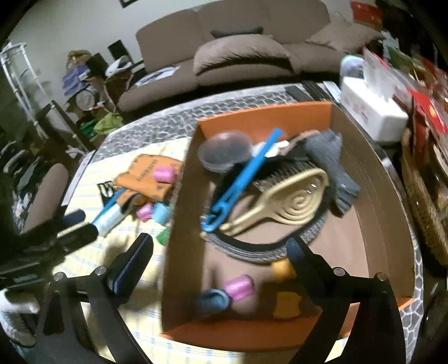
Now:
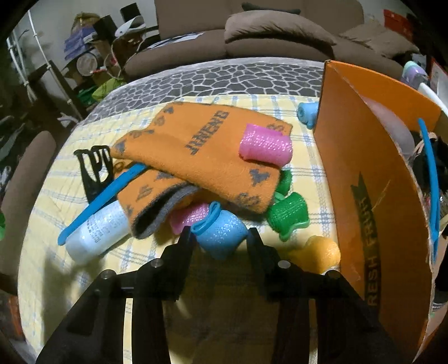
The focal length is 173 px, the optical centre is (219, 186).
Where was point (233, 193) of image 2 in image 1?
[150, 194]
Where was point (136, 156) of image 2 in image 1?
[121, 184]
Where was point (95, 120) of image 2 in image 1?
[101, 159]
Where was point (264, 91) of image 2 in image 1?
hidden
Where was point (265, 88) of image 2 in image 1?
hidden
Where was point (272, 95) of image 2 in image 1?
hidden
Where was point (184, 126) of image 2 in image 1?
[139, 170]
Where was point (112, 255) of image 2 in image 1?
[114, 229]
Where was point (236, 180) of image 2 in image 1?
[152, 190]
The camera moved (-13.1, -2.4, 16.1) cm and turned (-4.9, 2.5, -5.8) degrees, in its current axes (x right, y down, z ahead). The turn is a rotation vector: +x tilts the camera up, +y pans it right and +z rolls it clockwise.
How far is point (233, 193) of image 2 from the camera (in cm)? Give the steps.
Match in image 1: (150, 194)
Lens distortion: small
Corrected for the turn = (150, 194) rotated by (4.9, -2.5, 5.8) degrees = (141, 172)
Shift in x = 141 - 233 = -92 px
Pixels from centre = 141 - 219 = -78 px
Depth = (focal length * move right - pixels from centre * move ahead) / shift = (173 * (-13.1) - (-78) * 16.1) / (-92) = (-2266.3 - (-1255.8)) / (-92) = -1010.5 / (-92) = 11.0 cm
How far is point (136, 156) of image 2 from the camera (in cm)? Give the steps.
Match in image 1: (121, 184)
Lens distortion: too large to triangulate
Depth ~ 10.8 cm
